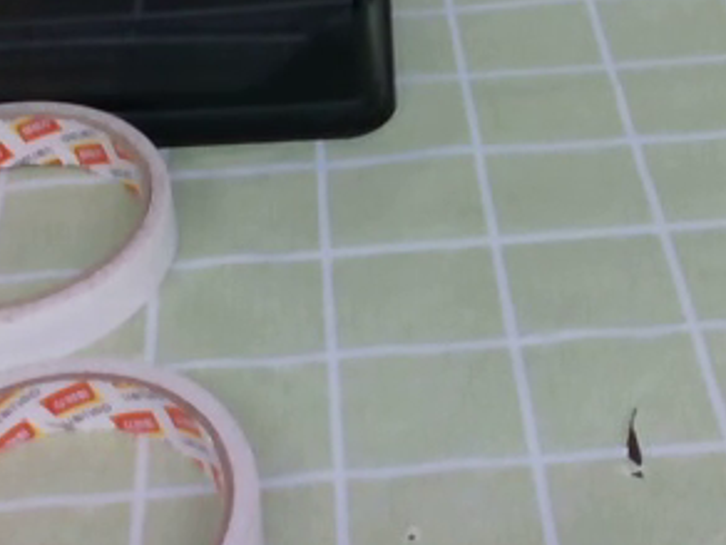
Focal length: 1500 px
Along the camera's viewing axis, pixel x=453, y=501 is 366 millimeters out.
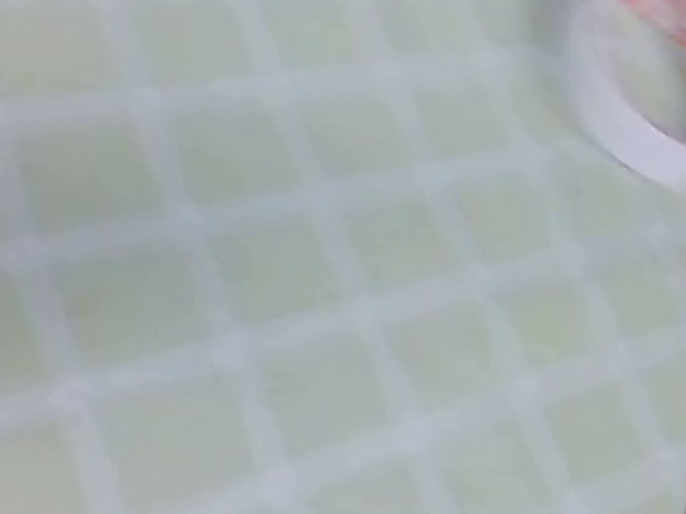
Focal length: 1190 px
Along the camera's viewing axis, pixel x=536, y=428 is 384 millimeters out.
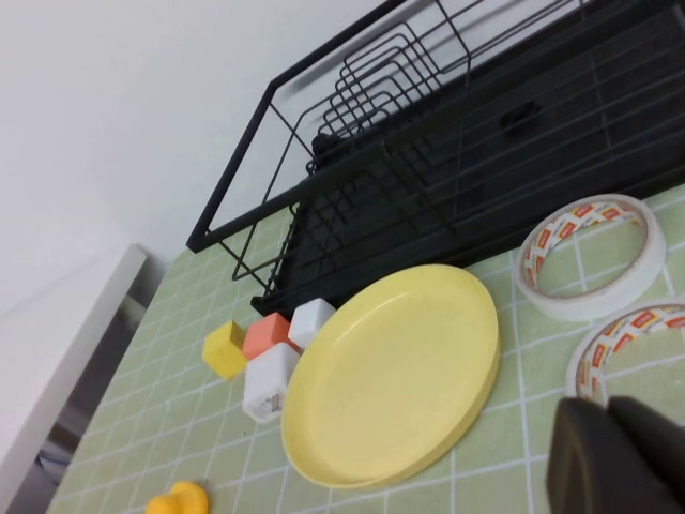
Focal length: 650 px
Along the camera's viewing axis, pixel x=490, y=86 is 400 millimeters out.
